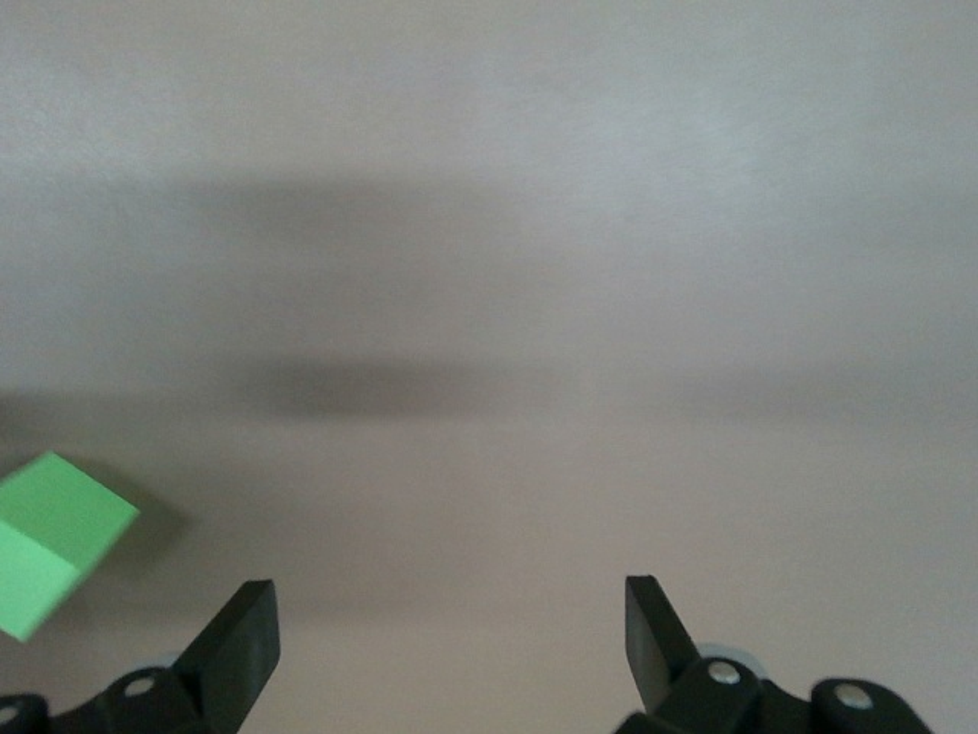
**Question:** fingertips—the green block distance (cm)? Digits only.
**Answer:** 28.9

